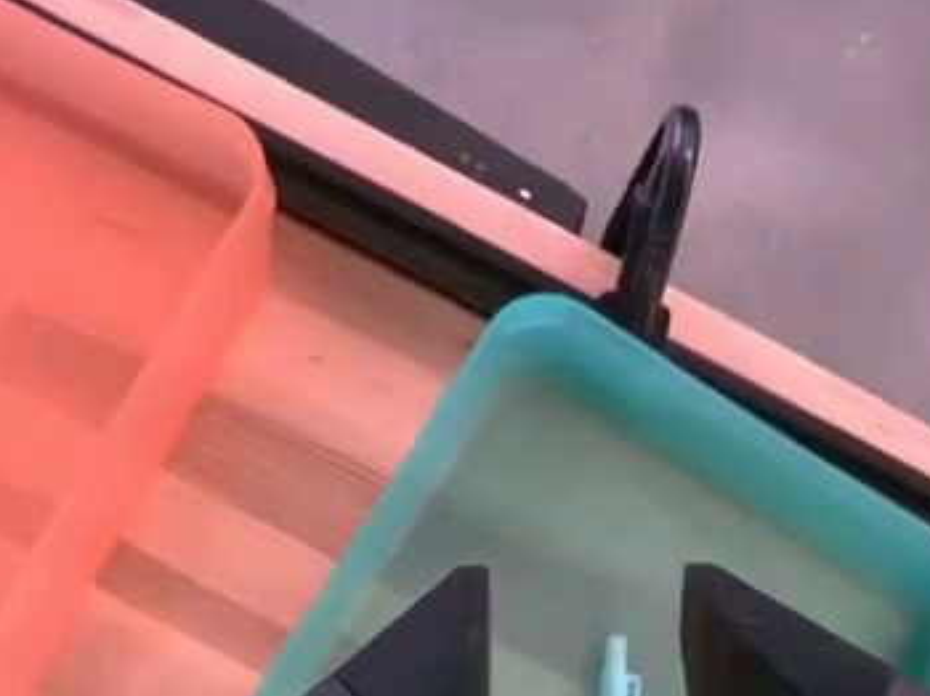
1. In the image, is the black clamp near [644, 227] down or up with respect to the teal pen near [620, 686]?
Up.
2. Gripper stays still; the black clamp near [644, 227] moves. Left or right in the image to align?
Left.
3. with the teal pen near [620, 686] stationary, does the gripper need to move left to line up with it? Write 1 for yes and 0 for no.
0
